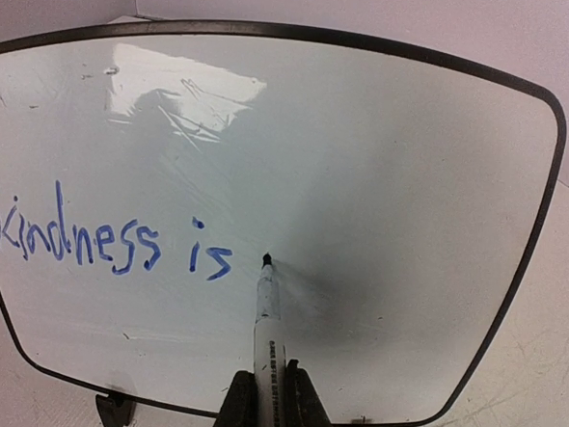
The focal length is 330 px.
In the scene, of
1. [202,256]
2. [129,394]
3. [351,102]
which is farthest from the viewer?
[129,394]

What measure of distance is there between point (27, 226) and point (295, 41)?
5.75 inches

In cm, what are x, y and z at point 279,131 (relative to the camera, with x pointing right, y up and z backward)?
(-0.2, 2.8, -11.3)

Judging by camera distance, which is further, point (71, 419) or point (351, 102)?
point (71, 419)

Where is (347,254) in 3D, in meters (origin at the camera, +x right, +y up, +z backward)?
(0.025, -0.016, -0.131)

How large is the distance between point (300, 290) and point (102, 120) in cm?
10.5

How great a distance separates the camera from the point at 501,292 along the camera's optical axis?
0.136m

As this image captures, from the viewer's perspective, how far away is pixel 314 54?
102 millimetres

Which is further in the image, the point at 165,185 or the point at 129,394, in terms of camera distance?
the point at 129,394

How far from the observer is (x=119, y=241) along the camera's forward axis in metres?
0.131

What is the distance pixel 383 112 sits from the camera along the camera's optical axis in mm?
109

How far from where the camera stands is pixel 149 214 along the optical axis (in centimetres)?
12.6

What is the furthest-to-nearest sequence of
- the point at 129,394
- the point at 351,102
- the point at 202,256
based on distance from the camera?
1. the point at 129,394
2. the point at 202,256
3. the point at 351,102

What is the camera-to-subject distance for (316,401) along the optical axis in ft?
0.237

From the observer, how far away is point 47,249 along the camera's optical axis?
0.436 feet

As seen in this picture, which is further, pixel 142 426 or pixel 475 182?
pixel 142 426

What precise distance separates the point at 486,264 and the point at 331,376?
0.094 meters

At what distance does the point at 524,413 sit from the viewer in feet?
0.662

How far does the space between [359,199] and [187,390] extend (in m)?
0.143

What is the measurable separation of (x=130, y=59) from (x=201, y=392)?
0.172 meters

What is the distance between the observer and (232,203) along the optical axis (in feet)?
0.405

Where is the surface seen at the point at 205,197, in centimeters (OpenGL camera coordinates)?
(-3.0, 0.6, -12.3)

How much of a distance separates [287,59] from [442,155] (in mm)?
66
